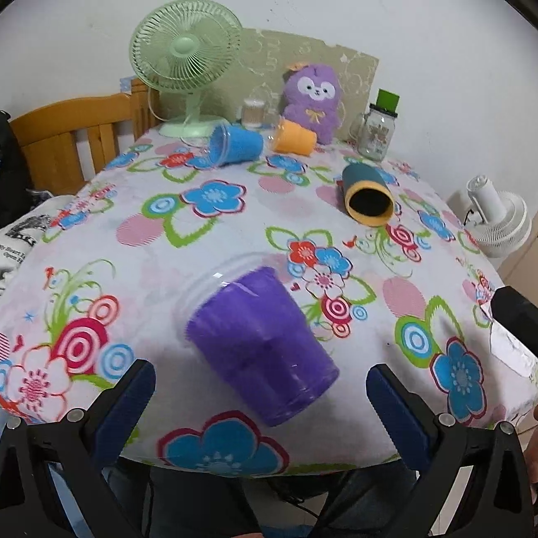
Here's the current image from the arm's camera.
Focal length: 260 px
the on-screen vertical direction for getting the purple cup located at (261, 344) to the orange cup located at (294, 139) is up
the purple cup located at (261, 344) is the destination; in depth from the camera, the blue cup located at (234, 145) goes closer
Toward the purple cup located at (261, 344), the purple plush toy must move in the image in this vertical direction: down.
The depth of the purple cup located at (261, 344) relative to the purple plush toy, from the camera's perspective: closer.
The answer for where the blue cup located at (234, 145) is vertically in the image relative to the purple cup located at (261, 344) is up.
